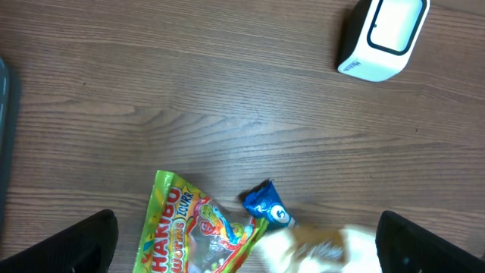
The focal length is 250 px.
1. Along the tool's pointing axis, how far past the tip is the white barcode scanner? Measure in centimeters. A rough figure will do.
31
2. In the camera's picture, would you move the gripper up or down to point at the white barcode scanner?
up
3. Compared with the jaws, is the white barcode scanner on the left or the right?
right
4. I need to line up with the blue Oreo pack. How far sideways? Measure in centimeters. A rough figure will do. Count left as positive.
-3
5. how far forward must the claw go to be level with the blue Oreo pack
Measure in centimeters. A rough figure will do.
20
